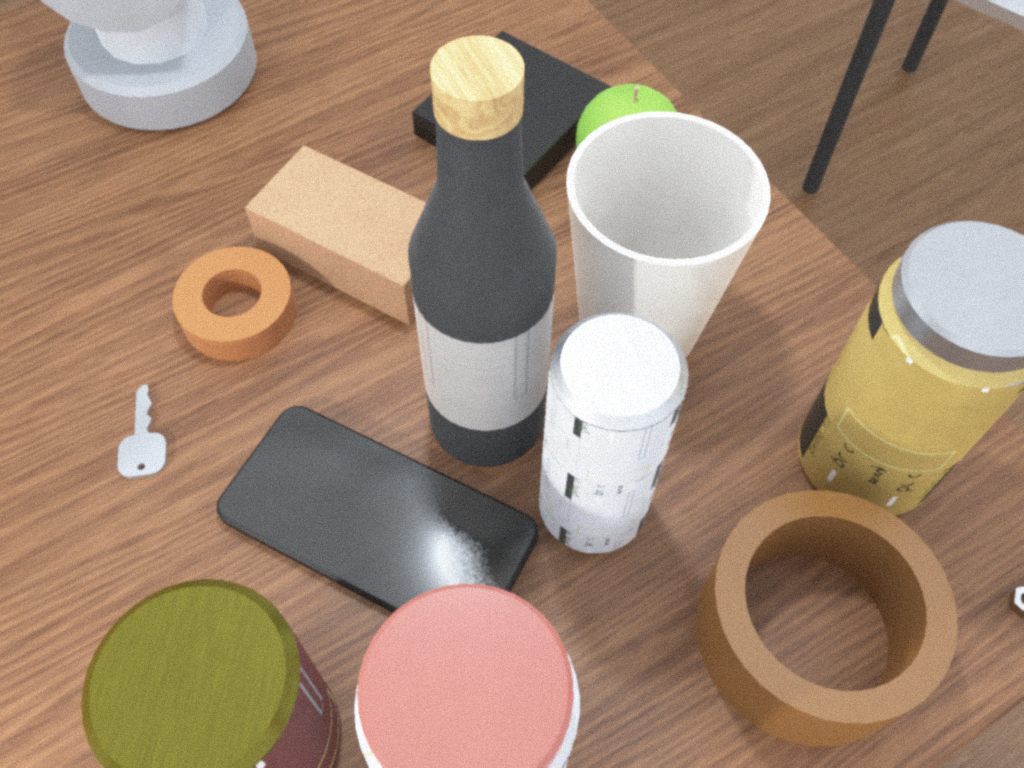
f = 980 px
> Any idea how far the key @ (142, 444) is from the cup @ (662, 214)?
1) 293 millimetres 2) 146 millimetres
1
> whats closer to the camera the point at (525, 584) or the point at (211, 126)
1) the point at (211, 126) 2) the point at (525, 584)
2
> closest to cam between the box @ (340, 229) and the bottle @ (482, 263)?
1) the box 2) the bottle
2
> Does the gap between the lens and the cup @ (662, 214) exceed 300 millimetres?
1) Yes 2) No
1
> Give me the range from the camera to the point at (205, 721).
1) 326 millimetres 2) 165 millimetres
1
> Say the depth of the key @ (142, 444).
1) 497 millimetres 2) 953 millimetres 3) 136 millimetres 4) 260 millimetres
1
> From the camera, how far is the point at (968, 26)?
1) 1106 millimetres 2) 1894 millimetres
2
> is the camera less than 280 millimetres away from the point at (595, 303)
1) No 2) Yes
1
